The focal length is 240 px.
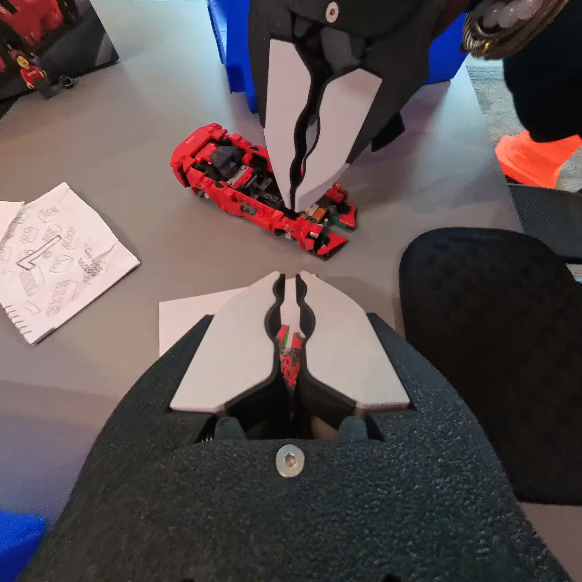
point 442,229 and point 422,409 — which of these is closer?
point 422,409

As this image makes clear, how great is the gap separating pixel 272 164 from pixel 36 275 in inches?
8.34

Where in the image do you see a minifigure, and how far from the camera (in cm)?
(31, 77), 28.4 cm

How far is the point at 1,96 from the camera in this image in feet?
0.969

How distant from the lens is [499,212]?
0.754 feet

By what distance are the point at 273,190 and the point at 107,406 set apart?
0.217m

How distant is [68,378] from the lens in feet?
0.565

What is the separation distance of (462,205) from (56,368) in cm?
36.4

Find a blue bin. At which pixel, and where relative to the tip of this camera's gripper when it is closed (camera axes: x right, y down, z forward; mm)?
[236, 47], offset (-51, -218, 83)

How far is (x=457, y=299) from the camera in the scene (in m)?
0.176

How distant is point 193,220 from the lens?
8.98 inches

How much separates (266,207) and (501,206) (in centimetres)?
22.4

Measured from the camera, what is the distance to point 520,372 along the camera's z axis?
0.155m

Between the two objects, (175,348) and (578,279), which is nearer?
(175,348)

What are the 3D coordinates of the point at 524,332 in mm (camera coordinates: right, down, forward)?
(158, 28, 165)

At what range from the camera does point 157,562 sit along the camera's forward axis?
1.50 inches

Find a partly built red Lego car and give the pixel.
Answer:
(239, 188)

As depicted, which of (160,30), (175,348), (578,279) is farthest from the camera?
(160,30)

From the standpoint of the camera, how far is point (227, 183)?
22.5 cm

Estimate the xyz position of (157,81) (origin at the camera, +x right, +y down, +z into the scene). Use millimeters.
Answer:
(-174, -274, 319)
